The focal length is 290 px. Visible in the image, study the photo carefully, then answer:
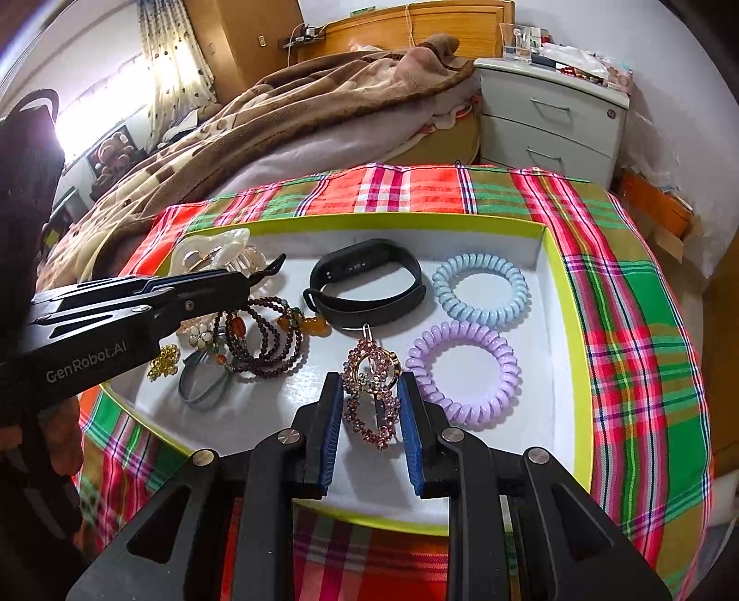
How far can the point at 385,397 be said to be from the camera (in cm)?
12.3

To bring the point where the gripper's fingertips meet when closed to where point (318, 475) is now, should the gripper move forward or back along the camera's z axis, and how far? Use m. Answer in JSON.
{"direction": "back", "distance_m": 0.063}

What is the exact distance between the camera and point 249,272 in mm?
183

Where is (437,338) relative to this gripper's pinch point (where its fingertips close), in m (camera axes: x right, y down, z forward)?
(0.034, -0.023, 0.009)

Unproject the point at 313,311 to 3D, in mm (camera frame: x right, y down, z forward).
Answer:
(-32, 1, 164)

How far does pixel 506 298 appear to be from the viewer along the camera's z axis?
145mm

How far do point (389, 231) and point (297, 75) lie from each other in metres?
1.315

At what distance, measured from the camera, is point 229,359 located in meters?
0.154

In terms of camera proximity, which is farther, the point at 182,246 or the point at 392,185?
the point at 392,185

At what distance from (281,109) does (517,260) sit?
54.9 centimetres

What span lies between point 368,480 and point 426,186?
20.9 centimetres

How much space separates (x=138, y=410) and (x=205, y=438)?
0.242 ft

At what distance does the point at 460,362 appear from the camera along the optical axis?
0.434 feet

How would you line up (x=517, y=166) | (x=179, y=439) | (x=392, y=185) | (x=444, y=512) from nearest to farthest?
1. (x=444, y=512)
2. (x=179, y=439)
3. (x=392, y=185)
4. (x=517, y=166)

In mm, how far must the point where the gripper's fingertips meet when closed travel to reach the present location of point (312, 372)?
33

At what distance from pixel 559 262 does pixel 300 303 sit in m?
0.151

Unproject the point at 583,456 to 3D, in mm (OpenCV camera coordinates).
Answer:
(77, 52, 70)

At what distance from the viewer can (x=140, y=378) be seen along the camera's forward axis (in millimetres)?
161

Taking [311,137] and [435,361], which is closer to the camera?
[435,361]

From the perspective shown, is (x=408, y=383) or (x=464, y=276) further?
(x=464, y=276)

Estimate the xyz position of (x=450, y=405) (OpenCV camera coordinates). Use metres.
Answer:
(0.036, 0.042, 0.118)

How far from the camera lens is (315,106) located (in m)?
0.466

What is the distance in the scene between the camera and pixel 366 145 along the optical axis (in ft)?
1.614

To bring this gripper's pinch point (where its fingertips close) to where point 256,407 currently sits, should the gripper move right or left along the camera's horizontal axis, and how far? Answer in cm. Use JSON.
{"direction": "left", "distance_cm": 6.0}

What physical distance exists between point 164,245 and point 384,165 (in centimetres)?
25.8

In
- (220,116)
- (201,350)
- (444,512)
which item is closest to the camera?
(444,512)

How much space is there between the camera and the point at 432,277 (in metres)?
0.159
